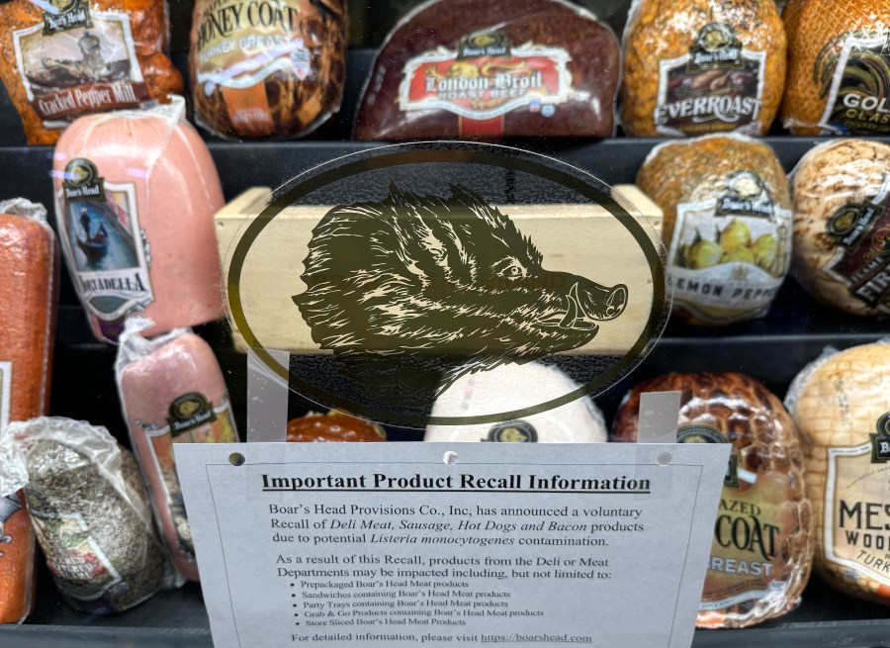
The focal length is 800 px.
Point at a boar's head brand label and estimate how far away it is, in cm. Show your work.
Location: (104, 243)
Edges: (80, 158), (118, 326)
Span in pixels = sqrt((118 - 80)^2 + (326 - 158)^2) = 172 px
Actual span: about 12.3 cm
Distance = focal length * actual span / span in pixels = 800 * 12.3 / 172 = 57.2 cm
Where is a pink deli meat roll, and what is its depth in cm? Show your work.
Location: (139, 220)
Edges: (122, 111), (159, 332)
Span in pixels = sqrt((159 - 122)^2 + (332 - 111)^2) = 224 px
Actual span: about 16.0 cm
Distance = focal length * actual span / span in pixels = 800 * 16.0 / 224 = 57.1 cm
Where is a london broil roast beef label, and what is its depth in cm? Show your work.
Location: (486, 79)
Edges: (400, 85), (571, 75)
Span in pixels = sqrt((571 - 400)^2 + (85 - 75)^2) = 171 px
Actual span: about 11.9 cm
Distance = focal length * actual span / span in pixels = 800 * 11.9 / 171 = 55.7 cm
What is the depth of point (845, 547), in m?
0.809
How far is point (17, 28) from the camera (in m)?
0.655
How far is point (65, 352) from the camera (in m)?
0.664
